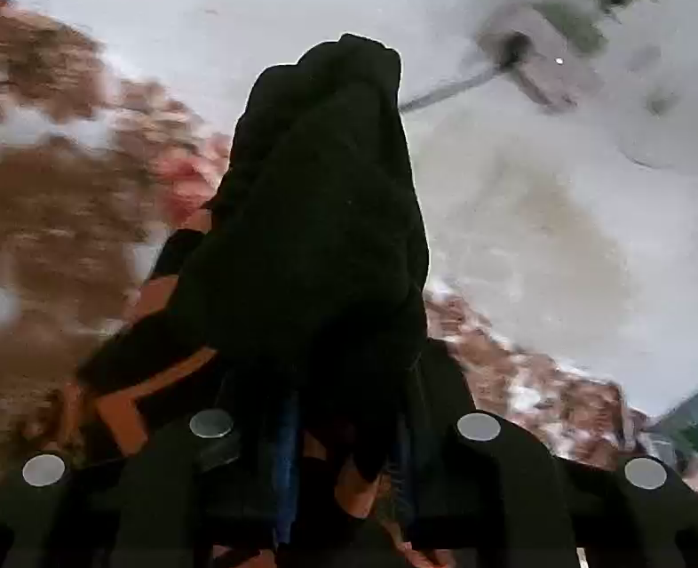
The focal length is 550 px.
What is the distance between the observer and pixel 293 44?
0.658m

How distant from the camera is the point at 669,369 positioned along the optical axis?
4.096 ft

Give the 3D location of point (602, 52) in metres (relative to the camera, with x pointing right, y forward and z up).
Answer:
(0.369, 0.675, 0.318)

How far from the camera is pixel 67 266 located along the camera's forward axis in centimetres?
48.6

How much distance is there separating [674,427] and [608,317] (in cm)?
64.5

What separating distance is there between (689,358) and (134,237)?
1.331 meters

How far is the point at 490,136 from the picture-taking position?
76.8 cm

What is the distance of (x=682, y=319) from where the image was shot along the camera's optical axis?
1115 mm

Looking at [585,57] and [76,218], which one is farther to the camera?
[585,57]

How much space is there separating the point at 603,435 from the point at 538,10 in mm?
985

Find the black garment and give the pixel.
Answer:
(326, 227)

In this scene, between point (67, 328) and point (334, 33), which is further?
point (334, 33)

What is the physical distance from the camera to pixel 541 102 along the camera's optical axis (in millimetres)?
729

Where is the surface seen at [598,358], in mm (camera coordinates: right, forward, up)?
(568, 1165, -189)

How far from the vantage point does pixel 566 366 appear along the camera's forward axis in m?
1.143

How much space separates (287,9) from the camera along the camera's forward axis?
2.055 feet

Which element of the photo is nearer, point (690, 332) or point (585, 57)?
point (585, 57)

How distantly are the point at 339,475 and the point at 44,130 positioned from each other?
1.848ft
